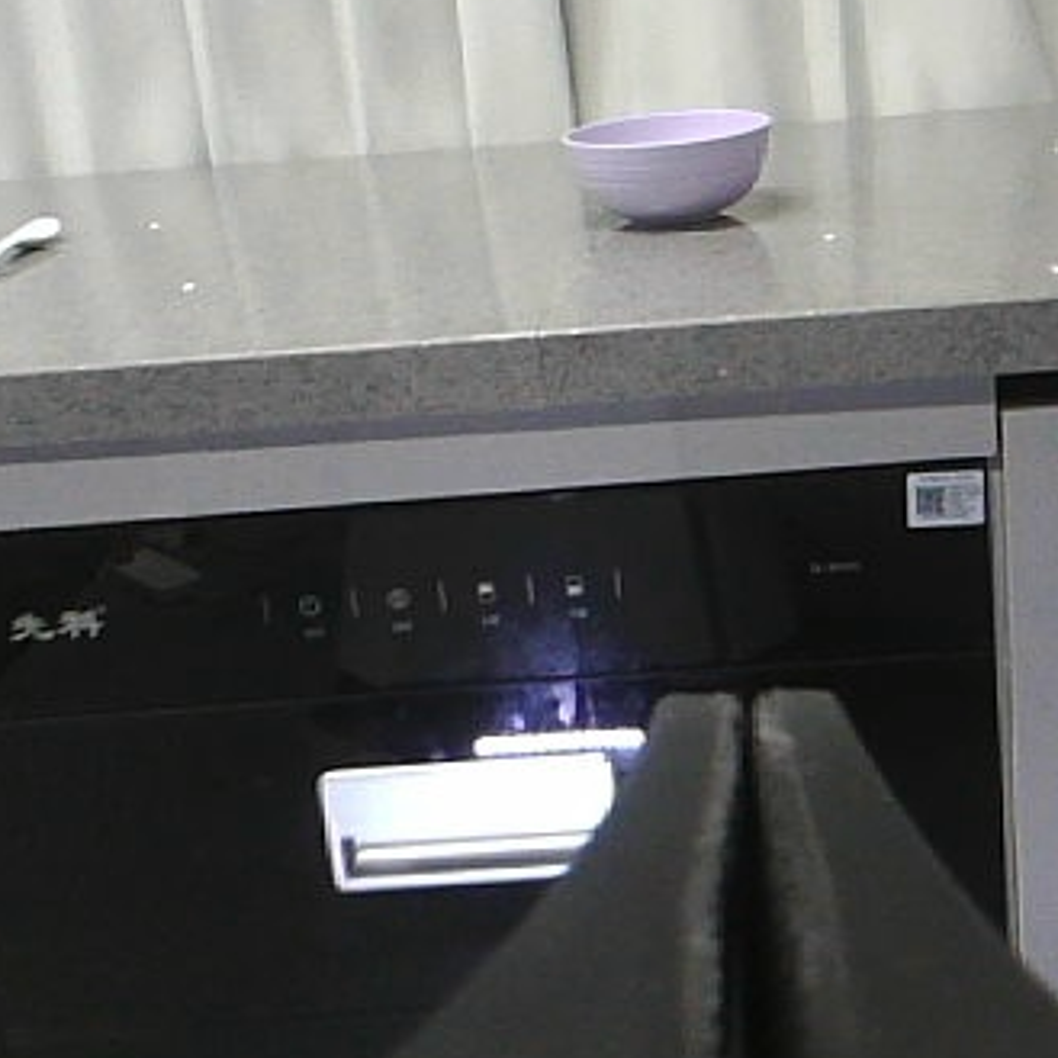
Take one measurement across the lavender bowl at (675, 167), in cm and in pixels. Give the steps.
Actual size ≈ 11.3 cm
Edges: (577, 167), (760, 167)
Size in pixels = 760 − 577 = 183 px
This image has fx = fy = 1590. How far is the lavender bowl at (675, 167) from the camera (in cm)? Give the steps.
Distance from the camera = focal length × actual size ÷ size in pixels = 1590 × 11.3 ÷ 183 = 98.2 cm
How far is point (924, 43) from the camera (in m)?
1.380
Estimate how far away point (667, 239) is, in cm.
96.7
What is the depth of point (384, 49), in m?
1.382
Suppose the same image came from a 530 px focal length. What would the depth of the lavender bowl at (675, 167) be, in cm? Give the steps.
Distance from the camera = focal length × actual size ÷ size in pixels = 530 × 11.3 ÷ 183 = 32.7 cm
